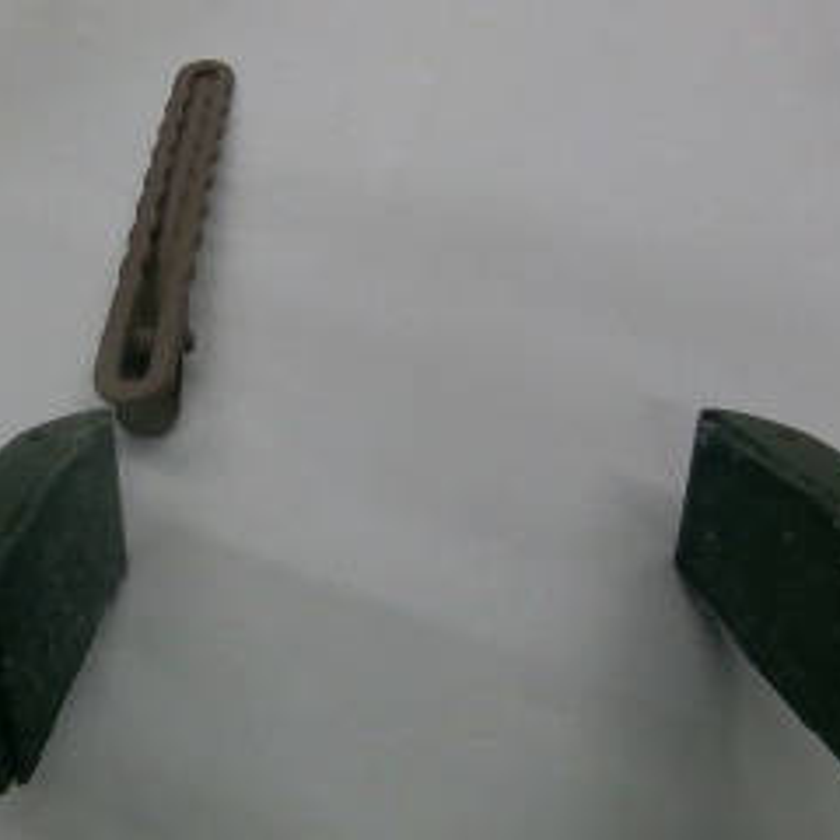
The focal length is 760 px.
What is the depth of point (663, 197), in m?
0.13
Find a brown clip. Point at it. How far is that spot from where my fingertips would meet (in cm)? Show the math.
Where the fingertips would meet: pixel (401, 463), depth ≈ 11.2 cm
Brown clip: pixel (162, 246), depth ≈ 11.8 cm
Ahead = object depth - fingertip depth = 11.8 - 11.2 = 0.6 cm
Right of the fingertips ≈ -3.6 cm
Down from the fingertips ≈ -3.3 cm
Total distance = √(ahead² + right² + down²) = √(0.6² + (-3.6)² + (-3.3)²) = 4.9 cm
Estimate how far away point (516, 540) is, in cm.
10.3
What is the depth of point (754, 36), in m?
0.15
